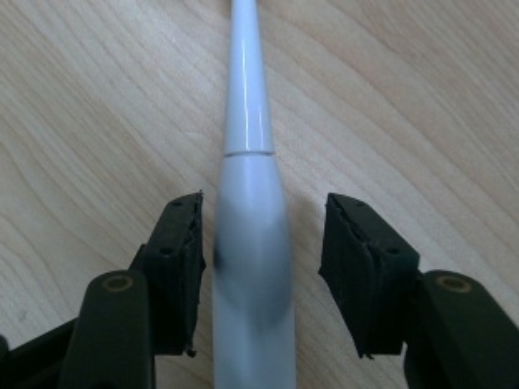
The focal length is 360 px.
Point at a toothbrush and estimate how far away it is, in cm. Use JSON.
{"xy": [253, 303], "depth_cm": 8.7}
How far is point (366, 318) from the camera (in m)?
0.073
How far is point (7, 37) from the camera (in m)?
0.123
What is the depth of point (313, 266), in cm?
12.2
